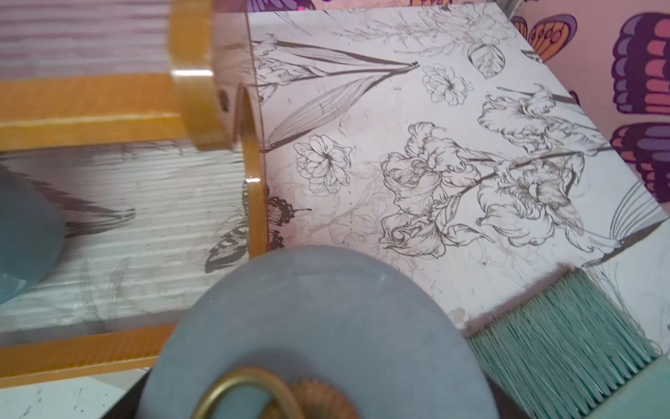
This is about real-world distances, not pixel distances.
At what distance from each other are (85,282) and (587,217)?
41.1 centimetres

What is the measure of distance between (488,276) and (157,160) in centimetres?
29.7

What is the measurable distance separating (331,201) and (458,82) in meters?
0.22

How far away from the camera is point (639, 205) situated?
28.5 cm

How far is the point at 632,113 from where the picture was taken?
0.34 metres

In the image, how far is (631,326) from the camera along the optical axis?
0.723 ft

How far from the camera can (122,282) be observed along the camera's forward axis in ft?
0.67

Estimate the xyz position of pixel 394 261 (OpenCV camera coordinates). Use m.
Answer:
(0.045, 0.038, 0.235)

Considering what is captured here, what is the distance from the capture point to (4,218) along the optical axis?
0.501ft

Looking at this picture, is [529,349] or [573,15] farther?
[573,15]

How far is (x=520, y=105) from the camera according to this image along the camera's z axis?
0.34 metres

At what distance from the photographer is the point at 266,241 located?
0.626 feet

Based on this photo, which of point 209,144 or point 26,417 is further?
point 26,417

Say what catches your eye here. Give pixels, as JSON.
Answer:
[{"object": "grey-blue canister", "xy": [318, 321]}]

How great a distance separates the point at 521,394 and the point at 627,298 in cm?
12.0

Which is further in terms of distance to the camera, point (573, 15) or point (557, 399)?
point (573, 15)

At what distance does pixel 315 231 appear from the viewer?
239 millimetres

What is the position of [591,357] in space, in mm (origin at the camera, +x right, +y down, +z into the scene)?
(166, 89, 208)
